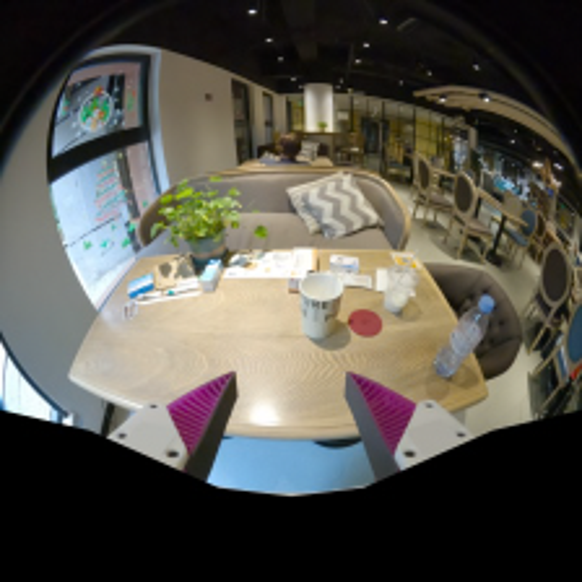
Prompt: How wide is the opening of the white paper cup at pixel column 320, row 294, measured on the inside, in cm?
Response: 8.3

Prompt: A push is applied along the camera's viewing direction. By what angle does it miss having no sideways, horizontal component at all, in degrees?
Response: 49

